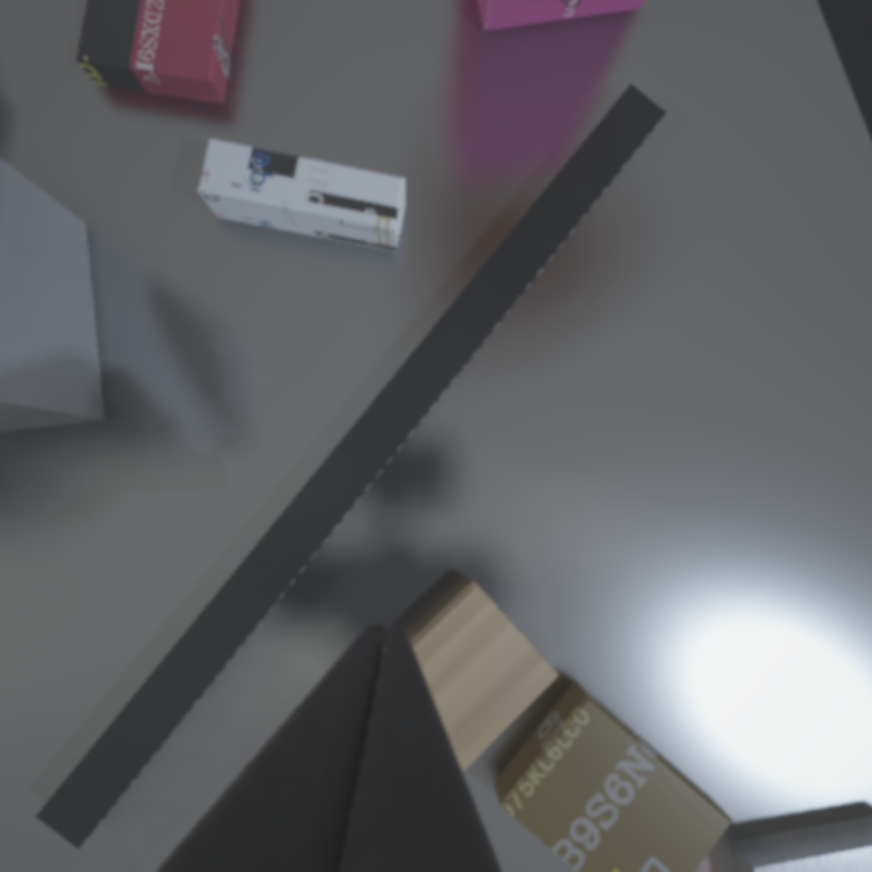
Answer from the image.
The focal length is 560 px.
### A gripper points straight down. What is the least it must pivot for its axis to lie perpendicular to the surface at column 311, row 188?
~0°

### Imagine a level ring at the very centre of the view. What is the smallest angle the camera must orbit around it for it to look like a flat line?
~85°

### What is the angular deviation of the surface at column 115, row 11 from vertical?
~90°

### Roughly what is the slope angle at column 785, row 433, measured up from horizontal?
~0°

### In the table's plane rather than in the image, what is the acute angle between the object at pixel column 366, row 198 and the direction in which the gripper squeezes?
~8°

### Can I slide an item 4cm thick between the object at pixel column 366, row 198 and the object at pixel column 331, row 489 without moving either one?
no

